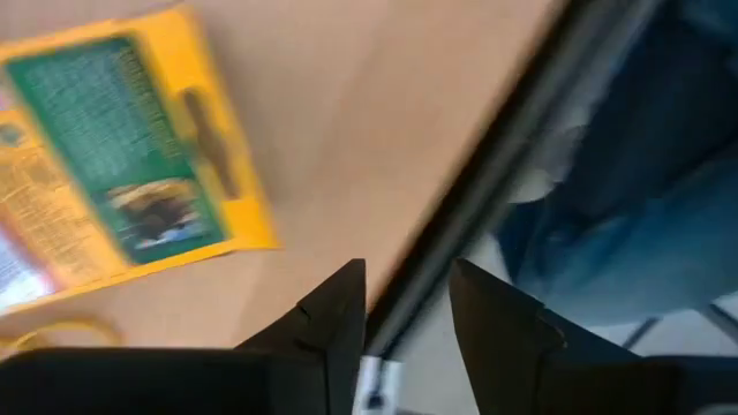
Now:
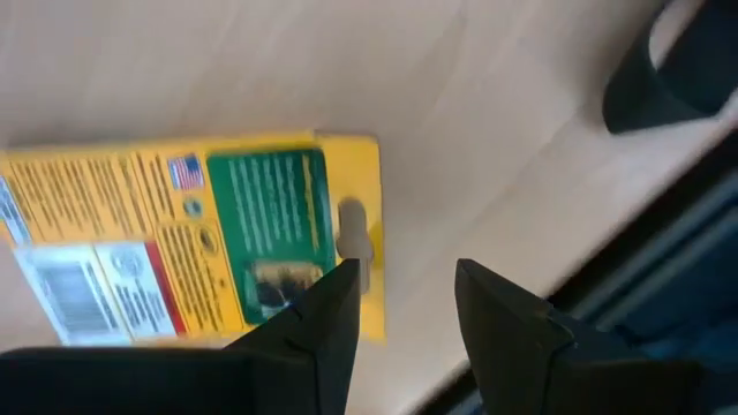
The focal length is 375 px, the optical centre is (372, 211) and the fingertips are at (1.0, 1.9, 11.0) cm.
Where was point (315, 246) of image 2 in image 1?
[174, 156]
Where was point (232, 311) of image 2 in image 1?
[106, 254]
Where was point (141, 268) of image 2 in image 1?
out of view
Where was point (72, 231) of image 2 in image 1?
out of view
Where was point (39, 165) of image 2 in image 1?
out of view
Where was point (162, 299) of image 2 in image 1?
[16, 252]
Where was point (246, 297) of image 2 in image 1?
[117, 235]
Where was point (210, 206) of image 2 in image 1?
[34, 130]
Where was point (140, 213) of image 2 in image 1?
out of view
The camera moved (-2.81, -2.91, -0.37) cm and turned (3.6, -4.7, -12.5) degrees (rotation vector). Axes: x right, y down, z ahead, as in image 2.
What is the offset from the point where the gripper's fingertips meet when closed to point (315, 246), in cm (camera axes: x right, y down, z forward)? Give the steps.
Match in image 1: (174, 156)
Lens distortion: small
Corrected for the turn = (174, 156) rotated by (-3.6, 4.7, 12.5) degrees = (226, 145)
Parallax in y = 145 - 246 = -101 px
Pixels from centre = 145 - 211 = -66 px
Depth = (focal length * move down - pixels from centre * move ahead) / parallax = (375 * (-2.91) - (-66) * (-0.37)) / (-101) = (-1091.25 - 24.42) / (-101) = -1115.67 / (-101) = 11.0 cm
Right of the camera = (x - centre x) * depth / focal length = (315 - 372) * 11.0 / 375 = -1.7 cm
Down from the camera = (y - centre y) * depth / focal length = (246 - 211) * 11.0 / 375 = 1.0 cm
Offset = (right, down, depth) - fingertips = (-1.7, 1.0, 11.0) - (1.0, 1.9, 11.0) = (-2.7, -0.9, 0.0) cm
Between the fingers? maybe
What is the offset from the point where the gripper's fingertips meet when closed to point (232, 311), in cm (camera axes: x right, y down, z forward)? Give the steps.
Match in image 1: (106, 254)
Lens distortion: small
Corrected for the turn = (106, 254) rotated by (-3.6, 4.7, 12.5) degrees = (143, 222)
Parallax in x = 143 - 232 = -89 px
Pixels from centre = 143 - 372 = -229 px
Depth = (focal length * move right - pixels from centre * move ahead) / parallax = (375 * (-2.81) - (-229) * (-0.37)) / (-89) = (-1053.75 - 84.73) / (-89) = -1138.48 / (-89) = 12.8 cm
Right of the camera = (x - centre x) * depth / focal length = (232 - 372) * 12.8 / 375 = -4.8 cm
Down from the camera = (y - centre y) * depth / focal length = (311 - 211) * 12.8 / 375 = 3.4 cm
Offset = (right, down, depth) - fingertips = (-4.8, 3.4, 12.8) - (1.0, 1.9, 11.0) = (-5.8, 1.5, 1.8) cm
Between the fingers? no
